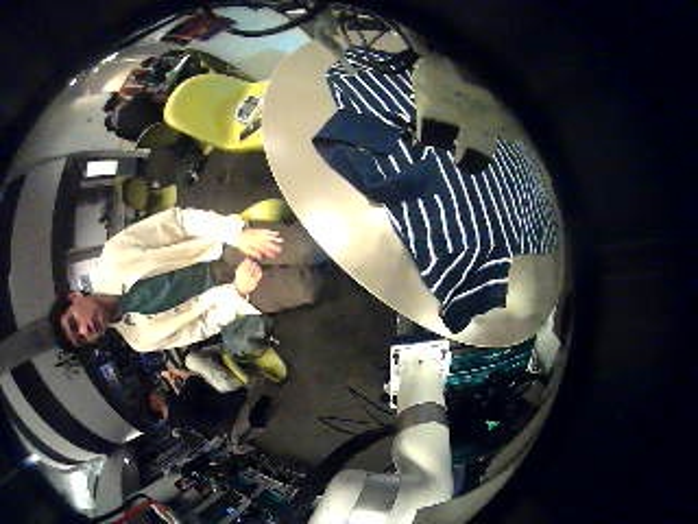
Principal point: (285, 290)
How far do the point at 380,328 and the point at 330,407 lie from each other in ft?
3.080

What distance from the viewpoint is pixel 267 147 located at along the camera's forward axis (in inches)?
10.94

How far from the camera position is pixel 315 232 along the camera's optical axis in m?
0.276

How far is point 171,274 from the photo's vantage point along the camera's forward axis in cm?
54.2

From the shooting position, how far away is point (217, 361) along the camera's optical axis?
3.636ft

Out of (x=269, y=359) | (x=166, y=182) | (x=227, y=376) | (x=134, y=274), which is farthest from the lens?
(x=166, y=182)

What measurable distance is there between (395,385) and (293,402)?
1.622 meters

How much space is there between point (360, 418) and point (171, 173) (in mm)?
4039

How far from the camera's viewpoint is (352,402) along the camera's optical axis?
118.6cm

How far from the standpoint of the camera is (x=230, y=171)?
132.8cm

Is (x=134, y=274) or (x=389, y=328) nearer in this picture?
(x=134, y=274)

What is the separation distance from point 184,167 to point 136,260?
6.587 feet

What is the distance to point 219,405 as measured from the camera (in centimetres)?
93.6

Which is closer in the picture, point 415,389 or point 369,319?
point 415,389

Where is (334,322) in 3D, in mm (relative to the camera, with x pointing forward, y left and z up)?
(1153, -369, -231)

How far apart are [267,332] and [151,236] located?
1028 millimetres

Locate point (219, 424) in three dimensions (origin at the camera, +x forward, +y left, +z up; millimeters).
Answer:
(827, 424, -876)

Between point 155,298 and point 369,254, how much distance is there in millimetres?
679

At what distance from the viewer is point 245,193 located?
1.295 m

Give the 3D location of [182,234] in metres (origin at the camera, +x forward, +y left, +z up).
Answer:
(0.530, 0.381, 0.209)

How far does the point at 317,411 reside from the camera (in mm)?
1405

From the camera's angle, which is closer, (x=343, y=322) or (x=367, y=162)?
(x=367, y=162)

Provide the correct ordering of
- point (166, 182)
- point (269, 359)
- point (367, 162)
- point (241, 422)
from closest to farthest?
point (367, 162), point (241, 422), point (269, 359), point (166, 182)
